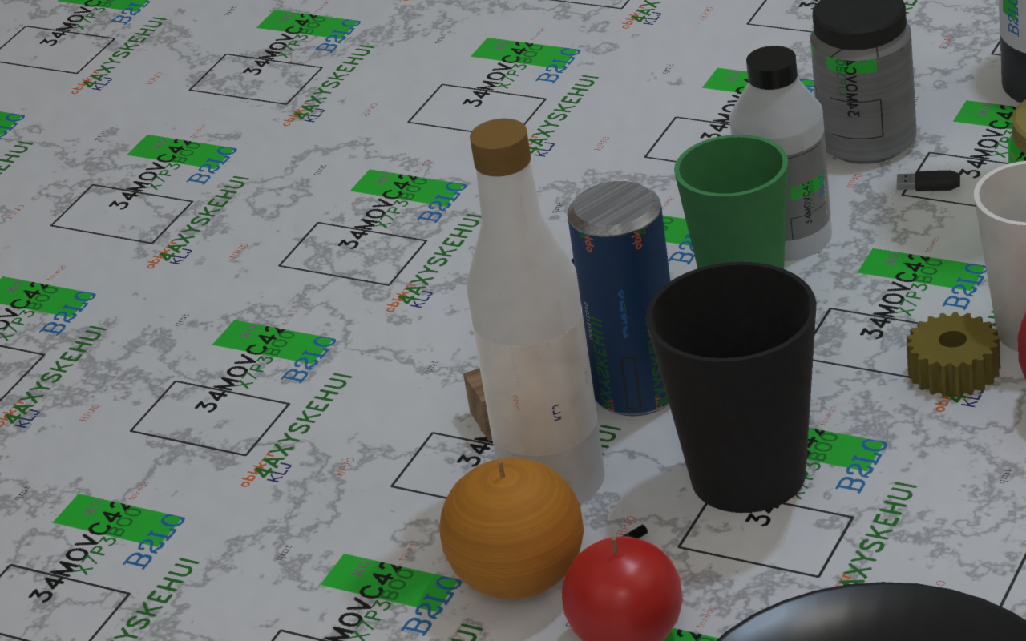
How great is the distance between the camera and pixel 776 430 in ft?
4.91

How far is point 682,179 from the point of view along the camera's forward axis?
5.426 feet

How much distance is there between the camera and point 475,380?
1.62m

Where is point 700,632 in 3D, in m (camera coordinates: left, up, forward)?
(-0.098, -0.164, 1.458)

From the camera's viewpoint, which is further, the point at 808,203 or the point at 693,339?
the point at 808,203

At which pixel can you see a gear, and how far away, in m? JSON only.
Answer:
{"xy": [953, 354], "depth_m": 1.589}

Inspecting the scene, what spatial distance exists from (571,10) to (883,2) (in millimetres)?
320

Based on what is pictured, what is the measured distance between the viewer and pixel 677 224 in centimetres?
177.4

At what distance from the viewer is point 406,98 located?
6.394 ft

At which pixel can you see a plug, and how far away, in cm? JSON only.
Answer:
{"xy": [929, 180], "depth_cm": 176.3}

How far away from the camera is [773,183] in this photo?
162.2 cm

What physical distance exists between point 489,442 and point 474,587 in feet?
0.50

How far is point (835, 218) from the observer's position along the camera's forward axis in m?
1.76

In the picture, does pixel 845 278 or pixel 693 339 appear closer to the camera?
pixel 693 339

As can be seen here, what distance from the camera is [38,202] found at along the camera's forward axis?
1.90m

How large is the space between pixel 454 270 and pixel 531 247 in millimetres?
300

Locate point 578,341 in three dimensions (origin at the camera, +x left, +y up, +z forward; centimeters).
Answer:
(-3.5, -1.2, 150.8)

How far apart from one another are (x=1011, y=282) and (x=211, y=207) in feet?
1.85
